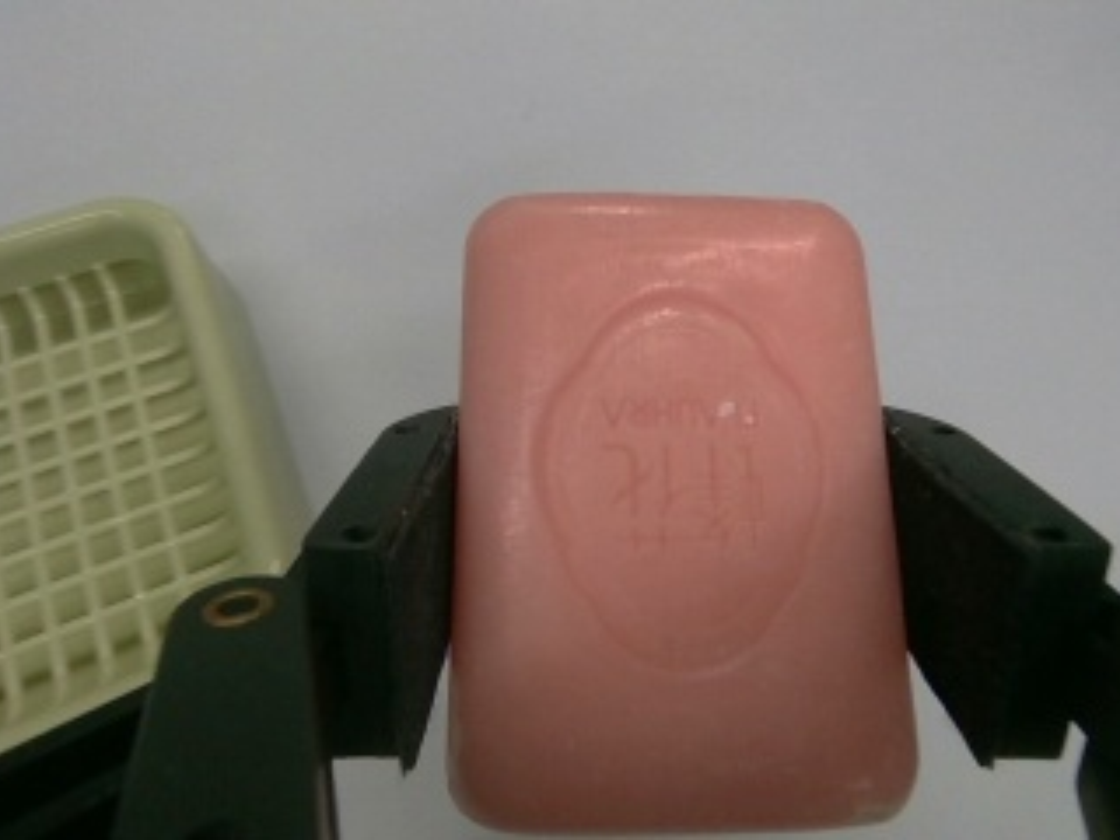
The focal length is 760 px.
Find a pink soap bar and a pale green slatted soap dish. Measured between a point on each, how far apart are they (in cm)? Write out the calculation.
Pink soap bar: pixel (680, 666), depth: about 8.0 cm
Pale green slatted soap dish: pixel (71, 477), depth: about 16.9 cm
Offset across the image: about 12.6 cm
Depth offset = 16.9 - 8.0 = 8.9 cm
Straight-line distance = sqrt(offset across the image^2 + depth offset^2) = sqrt(12.6^2 + 8.9^2) = 15.4 cm
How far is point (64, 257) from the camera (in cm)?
18.2
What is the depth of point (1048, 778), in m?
0.17
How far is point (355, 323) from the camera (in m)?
0.21
